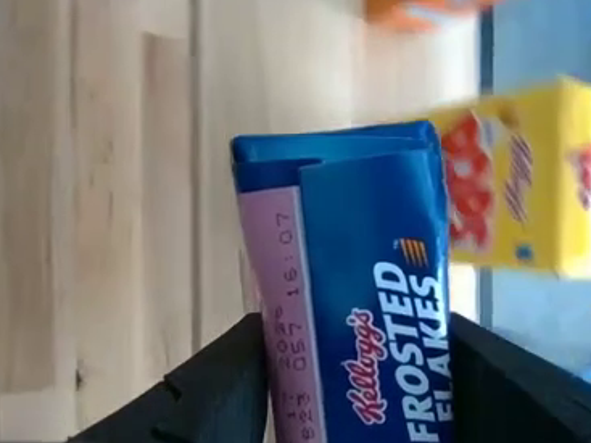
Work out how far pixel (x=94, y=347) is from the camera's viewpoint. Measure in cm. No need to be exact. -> Roughly 36 centimeters from the viewpoint.
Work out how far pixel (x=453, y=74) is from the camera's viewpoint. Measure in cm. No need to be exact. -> Roughly 34 centimeters from the viewpoint.
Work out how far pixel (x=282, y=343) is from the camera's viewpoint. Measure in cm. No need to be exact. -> Roughly 8 centimeters from the viewpoint.
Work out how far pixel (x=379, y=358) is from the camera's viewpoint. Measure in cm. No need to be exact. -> Roughly 8 centimeters from the viewpoint.
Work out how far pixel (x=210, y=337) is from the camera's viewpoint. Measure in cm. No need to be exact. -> Roughly 25 centimeters from the viewpoint.
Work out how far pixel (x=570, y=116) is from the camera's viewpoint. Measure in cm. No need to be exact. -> Roughly 19 centimeters from the viewpoint.
